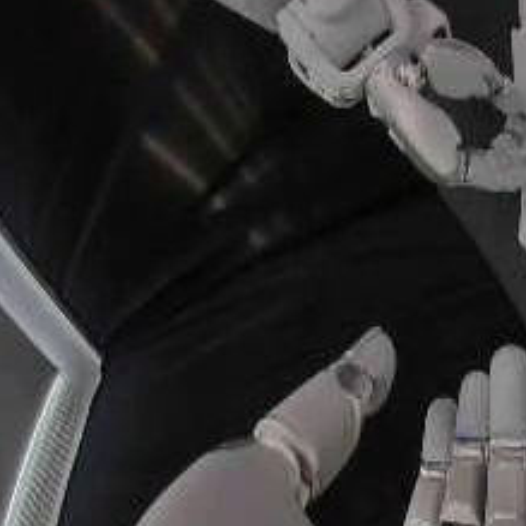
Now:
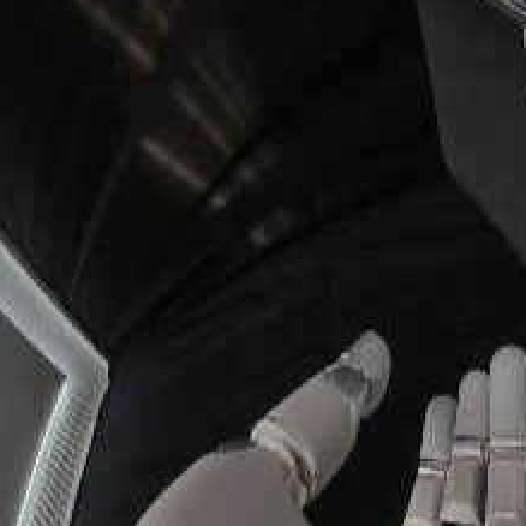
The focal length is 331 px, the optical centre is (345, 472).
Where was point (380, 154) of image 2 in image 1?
[378, 166]
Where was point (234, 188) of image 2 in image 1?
[234, 190]
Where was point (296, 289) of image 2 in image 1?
[291, 295]
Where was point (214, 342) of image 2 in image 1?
[209, 343]
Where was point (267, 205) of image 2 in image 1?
[265, 210]
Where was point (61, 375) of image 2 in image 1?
[54, 368]
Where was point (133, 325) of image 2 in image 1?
[128, 321]
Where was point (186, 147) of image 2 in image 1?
[187, 148]
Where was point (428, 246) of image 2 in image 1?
[422, 259]
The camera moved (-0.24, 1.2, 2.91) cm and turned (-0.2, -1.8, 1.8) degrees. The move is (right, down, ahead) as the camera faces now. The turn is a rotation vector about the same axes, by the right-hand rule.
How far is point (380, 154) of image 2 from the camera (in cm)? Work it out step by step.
In image 1: (378, 166)
Lens distortion: too large to triangulate
Depth by eye ~ 107.6 cm
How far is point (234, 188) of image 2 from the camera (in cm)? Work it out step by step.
In image 1: (234, 190)
Lens distortion: too large to triangulate
Depth by eye ~ 115.4 cm
